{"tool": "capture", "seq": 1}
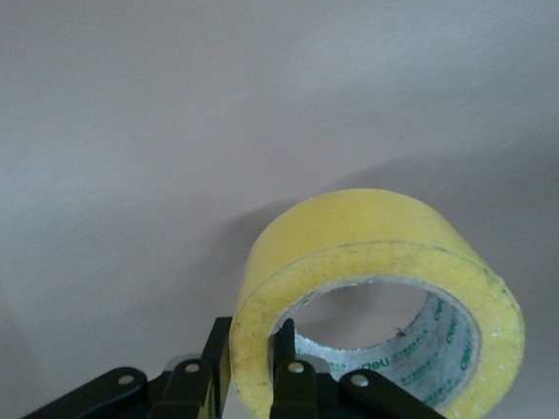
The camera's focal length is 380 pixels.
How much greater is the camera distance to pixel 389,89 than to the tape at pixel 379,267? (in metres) 0.105
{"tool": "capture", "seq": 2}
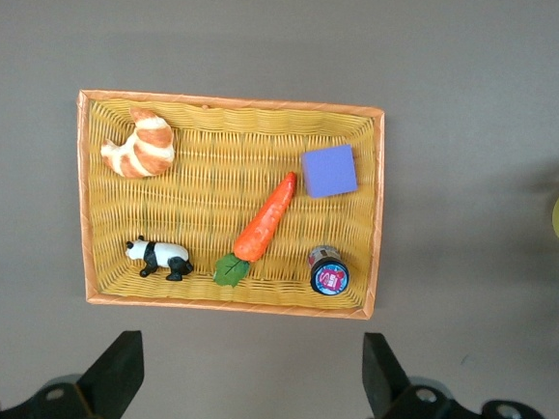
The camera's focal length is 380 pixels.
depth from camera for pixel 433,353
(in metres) 0.593
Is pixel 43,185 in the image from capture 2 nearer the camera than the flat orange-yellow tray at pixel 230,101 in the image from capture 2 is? no
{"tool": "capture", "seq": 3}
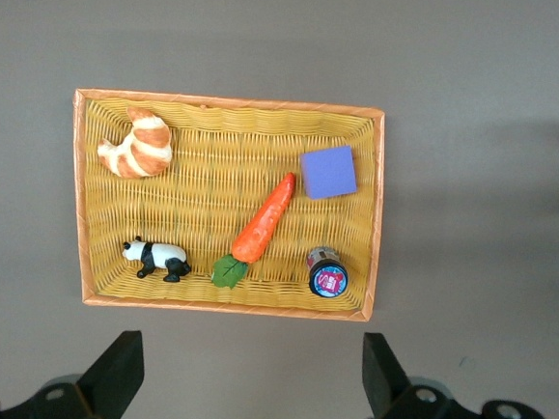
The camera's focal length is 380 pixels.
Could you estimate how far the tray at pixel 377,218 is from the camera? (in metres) 0.487
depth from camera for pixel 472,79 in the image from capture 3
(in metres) 0.536
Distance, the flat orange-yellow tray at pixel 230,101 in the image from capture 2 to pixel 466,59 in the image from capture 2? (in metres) 0.346
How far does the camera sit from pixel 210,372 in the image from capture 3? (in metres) 0.587
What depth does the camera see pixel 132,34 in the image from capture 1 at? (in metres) 0.218
